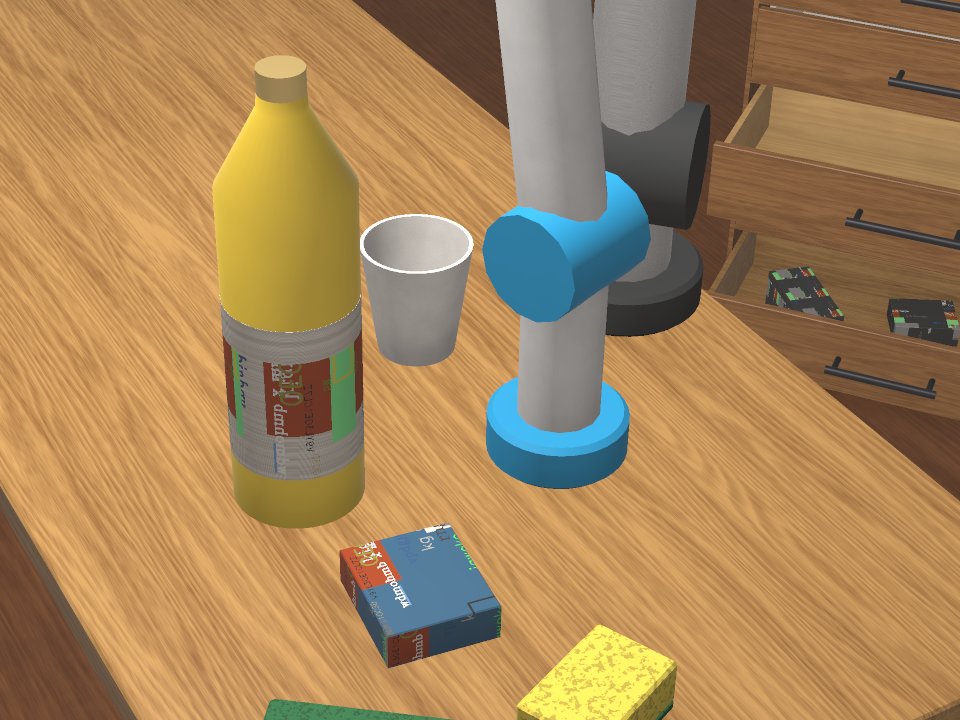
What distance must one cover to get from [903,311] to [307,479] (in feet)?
5.037

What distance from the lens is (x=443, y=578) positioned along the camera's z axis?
1180 mm

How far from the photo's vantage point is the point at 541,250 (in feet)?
3.925

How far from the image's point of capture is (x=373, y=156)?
166.7 centimetres

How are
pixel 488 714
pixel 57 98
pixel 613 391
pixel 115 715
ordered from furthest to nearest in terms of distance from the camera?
pixel 115 715, pixel 57 98, pixel 613 391, pixel 488 714

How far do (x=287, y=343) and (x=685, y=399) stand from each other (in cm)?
34.0

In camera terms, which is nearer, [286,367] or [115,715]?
[286,367]

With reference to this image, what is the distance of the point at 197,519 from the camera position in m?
1.263

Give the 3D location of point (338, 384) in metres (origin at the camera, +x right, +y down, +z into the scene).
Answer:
(-0.089, 0.015, 1.206)

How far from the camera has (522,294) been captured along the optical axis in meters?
1.225

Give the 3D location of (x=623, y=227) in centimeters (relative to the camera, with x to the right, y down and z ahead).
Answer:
(9.1, -8.4, 122.1)

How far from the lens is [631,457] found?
132.6 cm

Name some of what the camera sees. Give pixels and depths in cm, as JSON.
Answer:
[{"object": "box", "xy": [419, 594], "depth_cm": 116.8}]

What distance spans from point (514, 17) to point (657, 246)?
0.336 meters

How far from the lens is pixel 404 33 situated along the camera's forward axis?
337.0cm

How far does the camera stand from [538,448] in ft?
4.190

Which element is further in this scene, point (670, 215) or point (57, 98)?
point (57, 98)

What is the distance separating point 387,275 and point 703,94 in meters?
1.932
